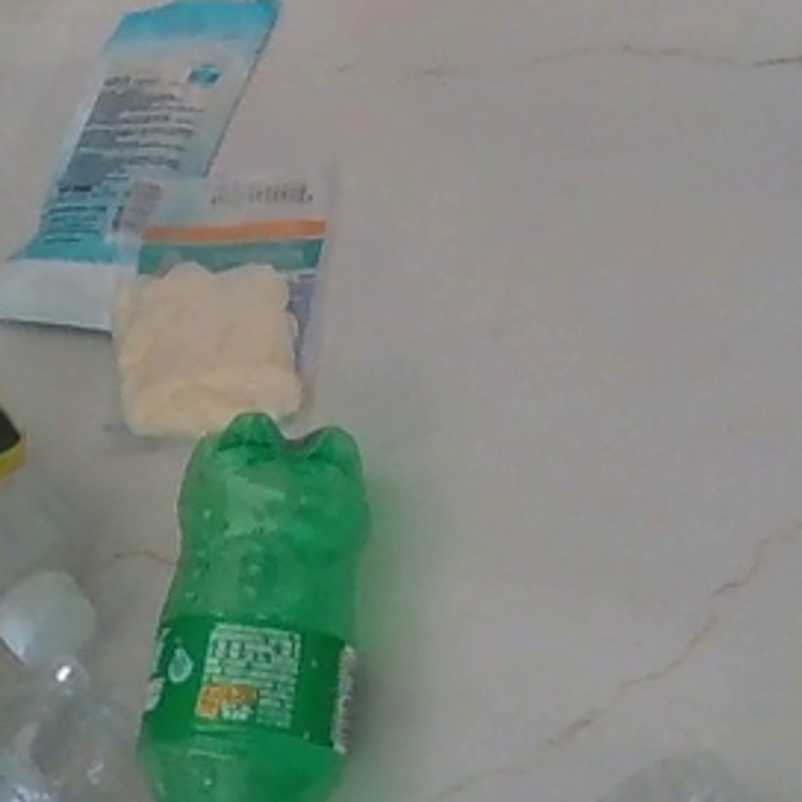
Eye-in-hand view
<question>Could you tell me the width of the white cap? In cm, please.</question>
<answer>3.0 centimetres</answer>
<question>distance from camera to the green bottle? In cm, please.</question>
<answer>32.2 centimetres</answer>
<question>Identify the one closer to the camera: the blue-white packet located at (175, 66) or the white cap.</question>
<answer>the white cap</answer>
